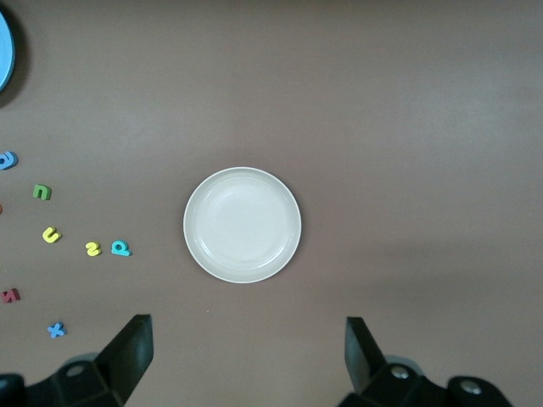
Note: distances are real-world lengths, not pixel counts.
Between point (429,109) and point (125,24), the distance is 0.536 metres.
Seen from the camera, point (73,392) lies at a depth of 0.096 metres.
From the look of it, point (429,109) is 0.558 metres from the camera.
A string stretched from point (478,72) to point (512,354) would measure 0.509 metres.
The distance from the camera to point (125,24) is 0.548 metres.
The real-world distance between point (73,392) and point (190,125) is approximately 0.511 metres.
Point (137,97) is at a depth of 0.558 metres.
